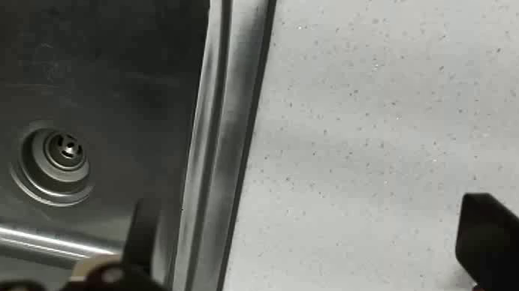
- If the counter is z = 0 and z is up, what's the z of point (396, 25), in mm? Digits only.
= 0
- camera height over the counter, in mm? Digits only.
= 422
